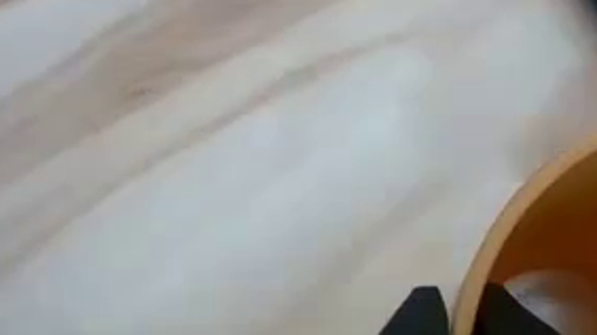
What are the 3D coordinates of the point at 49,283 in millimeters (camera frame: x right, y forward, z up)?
(-67, 197, -32)

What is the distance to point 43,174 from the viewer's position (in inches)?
8.05

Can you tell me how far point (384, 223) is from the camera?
0.246 m

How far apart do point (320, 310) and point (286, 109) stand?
71mm

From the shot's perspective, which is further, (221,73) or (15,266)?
(221,73)

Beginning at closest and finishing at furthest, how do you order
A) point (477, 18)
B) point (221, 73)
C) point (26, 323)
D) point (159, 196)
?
point (26, 323) → point (159, 196) → point (221, 73) → point (477, 18)

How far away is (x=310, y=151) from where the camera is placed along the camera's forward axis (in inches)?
9.54

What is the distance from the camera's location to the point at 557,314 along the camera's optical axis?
145mm

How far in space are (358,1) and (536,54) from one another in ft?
0.307

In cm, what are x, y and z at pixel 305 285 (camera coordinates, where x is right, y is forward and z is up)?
(0.3, 22.7, -3.9)

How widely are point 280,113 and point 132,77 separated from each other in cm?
5.0

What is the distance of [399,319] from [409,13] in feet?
0.693

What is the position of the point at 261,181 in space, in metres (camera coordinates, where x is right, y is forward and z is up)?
(-0.011, 0.232, -0.005)

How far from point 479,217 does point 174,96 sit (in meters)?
0.124

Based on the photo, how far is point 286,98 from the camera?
245 mm

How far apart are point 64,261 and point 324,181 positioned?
3.45 inches

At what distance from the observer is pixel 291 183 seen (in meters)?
0.236

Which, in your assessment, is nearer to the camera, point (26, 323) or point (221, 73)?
point (26, 323)

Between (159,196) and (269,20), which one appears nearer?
(159,196)

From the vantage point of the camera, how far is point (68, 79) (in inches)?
8.50

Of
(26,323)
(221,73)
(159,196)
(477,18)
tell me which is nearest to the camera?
(26,323)

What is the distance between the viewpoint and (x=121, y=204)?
0.211 meters

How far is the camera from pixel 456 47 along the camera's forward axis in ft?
0.943
